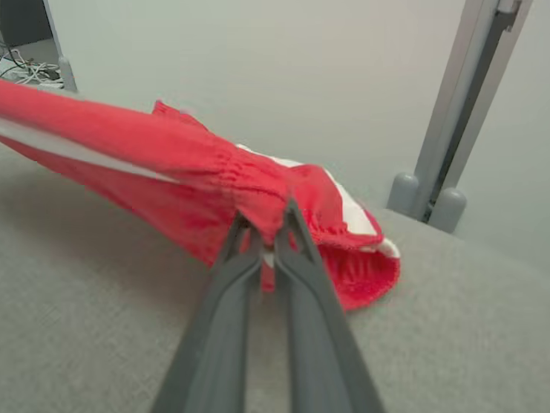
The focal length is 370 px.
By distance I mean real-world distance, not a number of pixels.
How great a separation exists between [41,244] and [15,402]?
0.108m

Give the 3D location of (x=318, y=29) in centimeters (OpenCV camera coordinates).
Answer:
(6.6, -27.1, 53.5)

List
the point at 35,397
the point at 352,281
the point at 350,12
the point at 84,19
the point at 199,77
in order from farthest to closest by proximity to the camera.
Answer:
the point at 84,19
the point at 199,77
the point at 350,12
the point at 352,281
the point at 35,397

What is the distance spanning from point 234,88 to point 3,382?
0.609 m

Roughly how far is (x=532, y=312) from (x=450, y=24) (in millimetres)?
368

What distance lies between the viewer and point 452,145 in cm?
52.8

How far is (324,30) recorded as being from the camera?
1.739 ft

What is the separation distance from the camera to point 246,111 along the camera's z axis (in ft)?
2.305

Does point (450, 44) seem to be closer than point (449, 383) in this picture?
No

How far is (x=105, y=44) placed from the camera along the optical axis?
0.862 m

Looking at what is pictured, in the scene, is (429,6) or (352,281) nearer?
(352,281)

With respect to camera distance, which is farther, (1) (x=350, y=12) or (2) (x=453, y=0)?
(1) (x=350, y=12)

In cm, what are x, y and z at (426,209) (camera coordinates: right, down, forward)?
(24.9, 0.3, 59.2)

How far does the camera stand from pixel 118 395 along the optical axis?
171mm

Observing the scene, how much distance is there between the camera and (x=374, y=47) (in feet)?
1.651

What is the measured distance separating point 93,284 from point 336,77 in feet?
1.542

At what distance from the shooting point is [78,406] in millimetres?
166

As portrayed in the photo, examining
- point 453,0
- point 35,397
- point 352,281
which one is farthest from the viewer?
point 453,0

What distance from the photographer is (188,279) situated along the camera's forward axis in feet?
0.734

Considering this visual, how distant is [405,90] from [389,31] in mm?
85

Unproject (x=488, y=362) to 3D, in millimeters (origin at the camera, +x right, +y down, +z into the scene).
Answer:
(113, 82, 194)

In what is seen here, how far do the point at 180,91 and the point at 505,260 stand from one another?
711 mm

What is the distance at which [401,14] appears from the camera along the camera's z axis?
1.513 ft
